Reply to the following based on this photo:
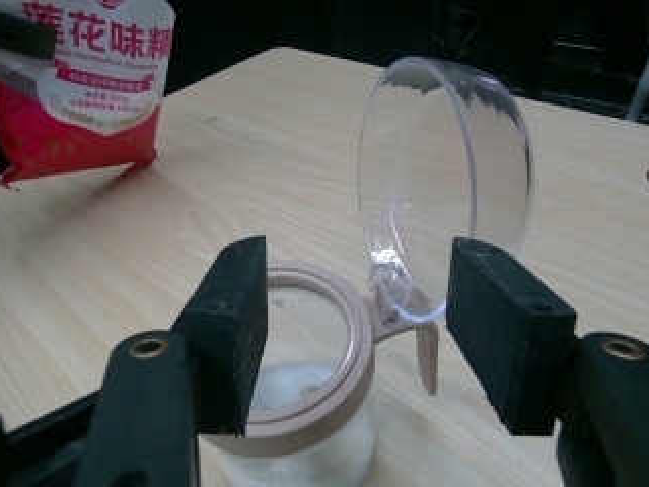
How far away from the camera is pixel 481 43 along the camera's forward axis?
1.828 meters

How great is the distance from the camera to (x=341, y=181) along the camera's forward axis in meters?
0.397

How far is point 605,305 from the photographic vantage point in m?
0.275

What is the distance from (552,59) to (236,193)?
197.4cm

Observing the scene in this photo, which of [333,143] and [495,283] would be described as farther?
[333,143]

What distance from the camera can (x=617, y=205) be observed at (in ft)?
1.122

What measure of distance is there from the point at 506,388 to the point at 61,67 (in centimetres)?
37.1

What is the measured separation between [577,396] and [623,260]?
287 mm

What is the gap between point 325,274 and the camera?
189 mm

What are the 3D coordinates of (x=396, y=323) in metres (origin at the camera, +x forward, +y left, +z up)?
(0.173, -0.028, -0.031)

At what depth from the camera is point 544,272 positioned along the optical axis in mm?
298

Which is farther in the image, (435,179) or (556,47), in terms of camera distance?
(556,47)

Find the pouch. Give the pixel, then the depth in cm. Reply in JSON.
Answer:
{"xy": [76, 82], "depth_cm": 33.4}

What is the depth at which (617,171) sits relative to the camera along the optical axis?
0.373m

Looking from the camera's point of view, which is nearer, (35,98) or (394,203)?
(394,203)

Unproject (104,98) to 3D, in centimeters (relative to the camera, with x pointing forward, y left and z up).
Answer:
(34.8, 17.5, 11.6)

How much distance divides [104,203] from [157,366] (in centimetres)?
39.1

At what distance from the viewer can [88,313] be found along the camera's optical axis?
308 millimetres
